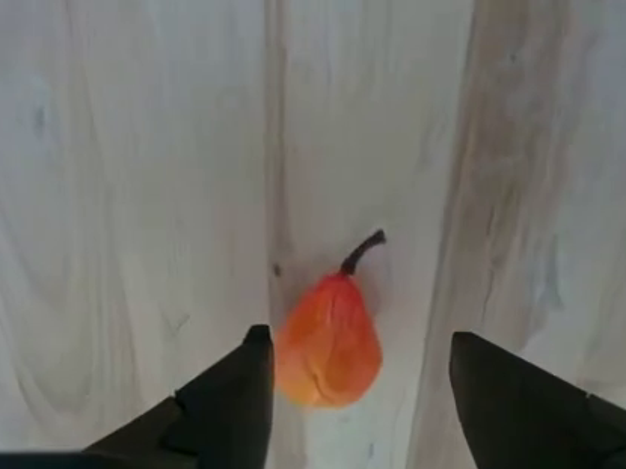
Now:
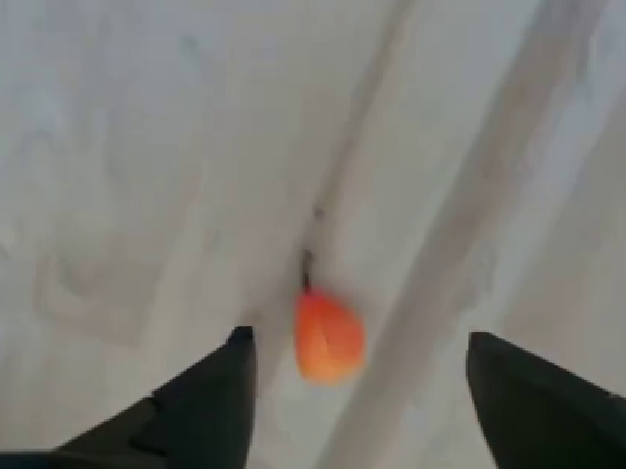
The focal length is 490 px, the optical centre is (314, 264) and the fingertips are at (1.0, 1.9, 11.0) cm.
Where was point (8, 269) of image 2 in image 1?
[3, 405]
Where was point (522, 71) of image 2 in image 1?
out of view
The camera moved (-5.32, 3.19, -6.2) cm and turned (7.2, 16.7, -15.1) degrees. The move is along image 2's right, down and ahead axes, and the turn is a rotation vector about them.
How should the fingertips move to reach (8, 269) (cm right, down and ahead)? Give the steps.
Match in image 1: (3, 405)
Lens distortion: small
With the camera's turn undone = (3, 405) rotated by (-7.2, -16.7, 15.1) degrees = (-322, 388)
Shift in x = -322 − 8 = -330 px
Pixels from centre = -322 − 314 = -636 px
Depth = (focal length × move right − pixels from centre × move ahead) / shift = (490 × (-5.32) − (-636) × (-6.2)) / (-330) = (-2606.8 − 3943.2) / (-330) = -6550 / (-330) = 19.8 cm
Right of the camera = (x − centre x) × depth / focal length = (8 − 314) × 19.8 / 490 = -12.4 cm
Down from the camera = (y − centre y) × depth / focal length = (269 − 264) × 19.8 / 490 = 0.2 cm
Offset = (right, down, depth) − fingertips = (-12.4, 0.2, 19.8) − (1.0, 1.9, 11.0) = (-13.4, -1.7, 8.8) cm
Would closing now pinch that exact spot? no
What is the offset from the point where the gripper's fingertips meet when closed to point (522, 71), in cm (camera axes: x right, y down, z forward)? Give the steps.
Match in image 1: out of view, so can't triangulate
Depth ≈ 17.8 cm
Right of the camera = (x − centre x) × depth / focal length = (522 − 314) × 17.8 / 490 = 7.6 cm
Down from the camera = (y − centre y) × depth / focal length = (71 − 264) × 17.8 / 490 = -7.0 cm
Offset = (right, down, depth) − fingertips = (7.6, -7.0, 17.8) − (1.0, 1.9, 11.0) = (6.6, -8.9, 6.8) cm
Would closing now pinch that exact spot? no
